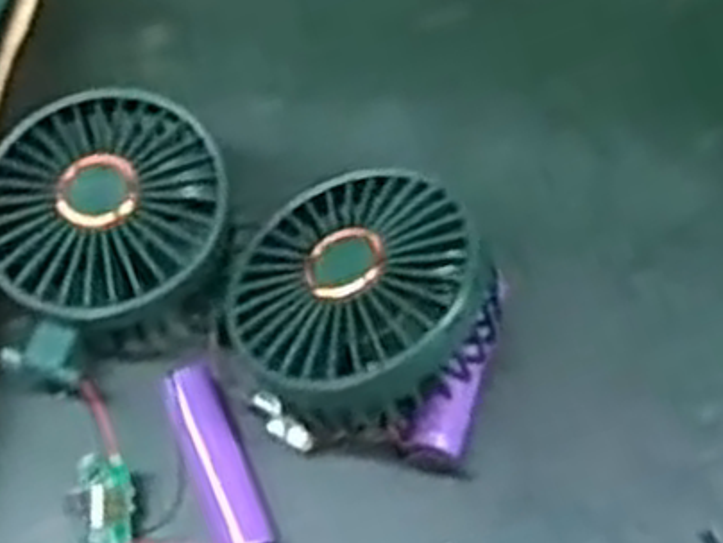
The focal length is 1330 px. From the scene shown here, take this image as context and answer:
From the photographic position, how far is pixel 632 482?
17.80 inches

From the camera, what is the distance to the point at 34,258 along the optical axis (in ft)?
1.492

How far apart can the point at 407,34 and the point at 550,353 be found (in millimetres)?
136

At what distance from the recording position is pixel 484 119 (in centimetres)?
50.4

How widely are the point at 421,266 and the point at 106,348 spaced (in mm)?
130

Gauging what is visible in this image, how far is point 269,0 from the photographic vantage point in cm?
51.4

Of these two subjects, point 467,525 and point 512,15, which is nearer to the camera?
point 467,525

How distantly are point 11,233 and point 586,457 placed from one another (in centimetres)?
21.1

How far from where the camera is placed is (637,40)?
52.2cm

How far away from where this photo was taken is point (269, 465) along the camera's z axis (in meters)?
0.464

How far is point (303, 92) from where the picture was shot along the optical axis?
0.509 m

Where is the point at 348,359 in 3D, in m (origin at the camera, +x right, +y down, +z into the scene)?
(-0.004, 0.027, 0.415)

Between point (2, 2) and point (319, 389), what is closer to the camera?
point (319, 389)

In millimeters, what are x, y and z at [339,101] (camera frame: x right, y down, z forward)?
(-8, -66, 508)

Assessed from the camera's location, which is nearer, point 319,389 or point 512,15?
point 319,389

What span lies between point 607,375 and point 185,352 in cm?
15.1

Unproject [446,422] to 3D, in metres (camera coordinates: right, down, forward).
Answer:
(0.029, 0.050, 0.446)

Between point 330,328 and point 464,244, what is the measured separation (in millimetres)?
51

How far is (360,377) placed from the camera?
41.2 cm

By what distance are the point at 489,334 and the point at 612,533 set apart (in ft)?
0.260

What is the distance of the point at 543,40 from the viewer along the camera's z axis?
516mm
